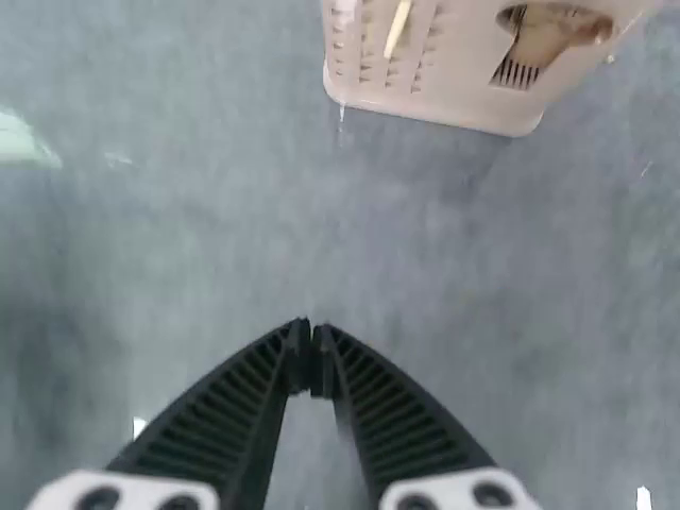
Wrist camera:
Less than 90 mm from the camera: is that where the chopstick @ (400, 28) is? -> no
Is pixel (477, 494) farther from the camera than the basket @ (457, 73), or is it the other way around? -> the basket @ (457, 73)
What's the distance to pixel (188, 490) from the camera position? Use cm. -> 7.3 cm
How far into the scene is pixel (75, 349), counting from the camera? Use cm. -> 30.8 cm
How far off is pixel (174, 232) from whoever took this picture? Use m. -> 0.310 m
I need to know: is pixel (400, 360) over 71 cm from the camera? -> no
